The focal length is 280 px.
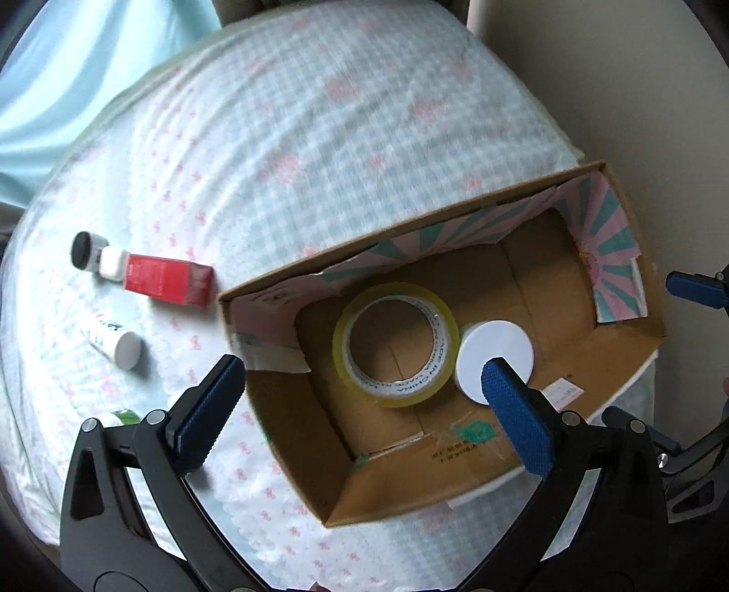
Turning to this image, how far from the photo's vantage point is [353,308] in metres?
0.21

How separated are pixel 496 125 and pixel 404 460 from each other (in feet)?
1.29

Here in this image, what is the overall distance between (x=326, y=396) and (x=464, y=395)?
0.13 meters

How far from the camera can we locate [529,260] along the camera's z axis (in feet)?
0.86

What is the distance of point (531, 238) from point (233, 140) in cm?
37.7

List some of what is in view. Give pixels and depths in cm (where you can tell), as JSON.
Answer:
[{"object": "pale checked cover", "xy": [297, 136], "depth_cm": 29.6}, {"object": "cardboard box", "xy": [282, 432], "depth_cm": 16.5}, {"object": "white-lidded round jar", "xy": [493, 345], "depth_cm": 19.9}, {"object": "red carton", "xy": [169, 279], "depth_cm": 23.4}, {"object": "white-capped tube", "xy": [115, 341]}, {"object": "small black-capped bottle", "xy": [89, 251]}]

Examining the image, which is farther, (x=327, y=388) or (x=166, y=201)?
(x=166, y=201)

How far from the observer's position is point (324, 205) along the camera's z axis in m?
0.28

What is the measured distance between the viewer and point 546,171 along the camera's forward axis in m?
0.28

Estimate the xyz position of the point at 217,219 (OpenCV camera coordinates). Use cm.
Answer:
(-16.7, -7.3, 28.3)

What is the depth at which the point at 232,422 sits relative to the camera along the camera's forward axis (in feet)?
0.81

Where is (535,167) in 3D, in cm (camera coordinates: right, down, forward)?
(21.8, -14.7, 28.4)

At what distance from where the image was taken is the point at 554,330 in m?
0.25

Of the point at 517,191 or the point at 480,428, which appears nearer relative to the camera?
the point at 517,191

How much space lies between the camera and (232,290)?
0.16m

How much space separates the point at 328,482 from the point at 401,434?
90 millimetres

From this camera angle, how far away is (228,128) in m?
0.30

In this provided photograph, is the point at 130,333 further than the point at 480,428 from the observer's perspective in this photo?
Yes
